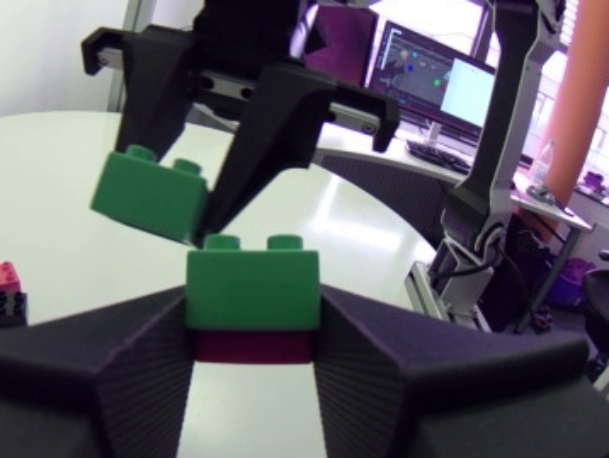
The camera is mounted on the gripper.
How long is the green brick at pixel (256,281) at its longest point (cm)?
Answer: 3.2 centimeters
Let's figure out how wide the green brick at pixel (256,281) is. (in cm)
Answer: 2.0 centimeters
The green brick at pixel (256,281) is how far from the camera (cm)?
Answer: 9.1 centimeters
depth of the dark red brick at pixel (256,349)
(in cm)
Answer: 9.4 centimeters
